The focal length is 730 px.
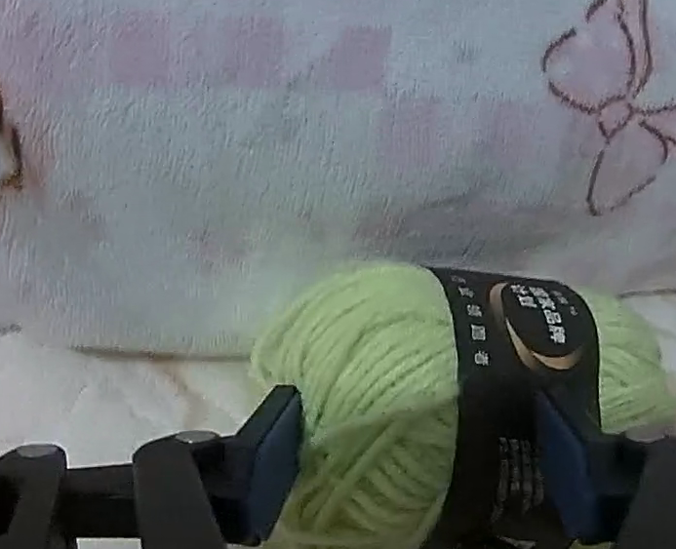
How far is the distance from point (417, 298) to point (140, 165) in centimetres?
7.0

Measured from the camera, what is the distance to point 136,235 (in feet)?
0.56

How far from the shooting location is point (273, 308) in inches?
7.79

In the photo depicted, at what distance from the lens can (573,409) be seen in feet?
0.44

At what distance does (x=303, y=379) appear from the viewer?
0.15 metres

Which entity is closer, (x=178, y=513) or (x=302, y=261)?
(x=178, y=513)

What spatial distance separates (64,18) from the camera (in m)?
0.14

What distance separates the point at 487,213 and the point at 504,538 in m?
0.09

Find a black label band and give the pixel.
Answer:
(528, 386)

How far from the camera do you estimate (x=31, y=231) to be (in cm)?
15.9

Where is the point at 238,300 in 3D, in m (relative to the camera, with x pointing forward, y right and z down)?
(0.192, -0.026, 0.007)

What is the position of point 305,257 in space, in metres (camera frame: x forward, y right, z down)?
(0.193, -0.009, -0.004)

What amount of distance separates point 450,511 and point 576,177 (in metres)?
0.11

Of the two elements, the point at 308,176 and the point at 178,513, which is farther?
the point at 308,176

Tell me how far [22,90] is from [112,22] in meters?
0.03

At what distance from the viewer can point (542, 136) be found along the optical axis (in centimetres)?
19.2

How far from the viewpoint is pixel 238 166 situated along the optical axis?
172 millimetres

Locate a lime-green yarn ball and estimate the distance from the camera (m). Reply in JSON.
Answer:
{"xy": [406, 415], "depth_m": 0.142}

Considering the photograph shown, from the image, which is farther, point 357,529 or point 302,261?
point 302,261
